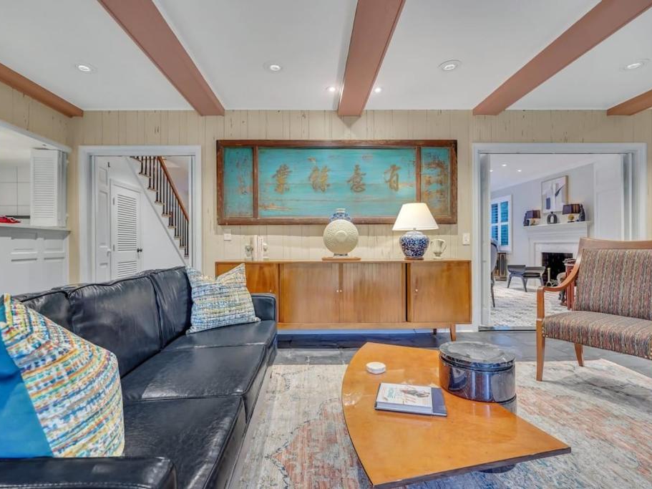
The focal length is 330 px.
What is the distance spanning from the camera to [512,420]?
1124 millimetres

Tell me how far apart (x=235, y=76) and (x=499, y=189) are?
804 cm

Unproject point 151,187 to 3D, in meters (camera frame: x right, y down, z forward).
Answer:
(-2.76, -0.89, 5.07)

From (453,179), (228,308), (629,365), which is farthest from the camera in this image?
(453,179)

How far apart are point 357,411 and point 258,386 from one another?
0.53 m

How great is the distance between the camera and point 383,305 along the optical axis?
3.05 m

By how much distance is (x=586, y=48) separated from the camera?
2310mm

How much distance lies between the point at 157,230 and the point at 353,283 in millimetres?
3634

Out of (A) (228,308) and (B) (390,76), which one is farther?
(B) (390,76)

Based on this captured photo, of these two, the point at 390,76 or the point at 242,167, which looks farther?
the point at 242,167

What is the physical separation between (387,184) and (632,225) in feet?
8.89

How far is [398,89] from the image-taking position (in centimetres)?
305

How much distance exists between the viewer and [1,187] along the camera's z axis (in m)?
4.61

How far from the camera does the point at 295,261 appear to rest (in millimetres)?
3018

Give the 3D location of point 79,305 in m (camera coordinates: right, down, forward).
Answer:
(-1.00, 0.25, 1.29)

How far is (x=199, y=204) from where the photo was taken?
135 inches

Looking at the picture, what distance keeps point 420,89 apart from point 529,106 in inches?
53.5

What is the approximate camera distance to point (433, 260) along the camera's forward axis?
10.1ft

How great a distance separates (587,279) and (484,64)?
183 cm

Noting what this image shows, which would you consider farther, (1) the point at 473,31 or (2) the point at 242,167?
(2) the point at 242,167

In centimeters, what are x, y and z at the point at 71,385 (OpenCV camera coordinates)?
(-57, 32, 71)

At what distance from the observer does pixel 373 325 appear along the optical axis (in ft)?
10.00

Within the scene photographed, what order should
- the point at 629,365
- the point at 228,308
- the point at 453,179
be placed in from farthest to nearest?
1. the point at 453,179
2. the point at 629,365
3. the point at 228,308
